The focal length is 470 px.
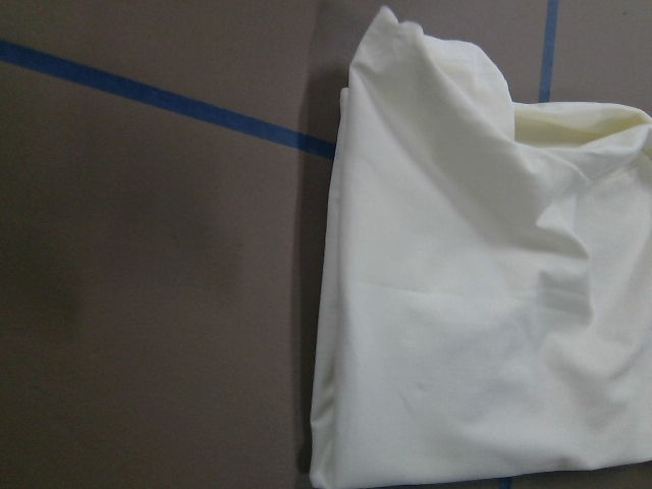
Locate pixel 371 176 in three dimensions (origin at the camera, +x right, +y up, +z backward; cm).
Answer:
(2.5, 4.0, -26.9)

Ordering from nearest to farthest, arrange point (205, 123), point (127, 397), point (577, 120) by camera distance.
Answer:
1. point (127, 397)
2. point (205, 123)
3. point (577, 120)

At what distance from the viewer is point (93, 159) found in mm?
236

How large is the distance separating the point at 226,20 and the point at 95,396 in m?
0.209

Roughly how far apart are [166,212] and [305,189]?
0.077 metres

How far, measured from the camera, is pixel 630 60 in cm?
37.5

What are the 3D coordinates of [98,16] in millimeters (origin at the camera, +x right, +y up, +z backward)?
(-116, 117, -240)

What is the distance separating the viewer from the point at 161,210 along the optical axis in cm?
24.5

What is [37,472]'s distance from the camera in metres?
0.218

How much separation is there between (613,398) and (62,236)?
0.366 meters

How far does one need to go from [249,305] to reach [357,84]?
137 millimetres

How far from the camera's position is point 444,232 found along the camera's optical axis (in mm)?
292

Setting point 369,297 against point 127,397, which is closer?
point 127,397

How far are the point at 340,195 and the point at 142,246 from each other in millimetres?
108

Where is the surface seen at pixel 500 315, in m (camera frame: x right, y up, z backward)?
(0.111, -0.043, -0.301)

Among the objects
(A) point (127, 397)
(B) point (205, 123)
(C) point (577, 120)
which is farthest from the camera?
(C) point (577, 120)

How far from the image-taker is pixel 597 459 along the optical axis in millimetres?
329

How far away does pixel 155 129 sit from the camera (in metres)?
0.247

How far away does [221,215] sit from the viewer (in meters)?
0.256

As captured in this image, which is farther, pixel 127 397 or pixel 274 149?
pixel 274 149

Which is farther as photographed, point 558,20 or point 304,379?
point 558,20

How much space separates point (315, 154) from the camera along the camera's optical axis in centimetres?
27.7

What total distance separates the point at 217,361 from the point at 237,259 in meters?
0.055
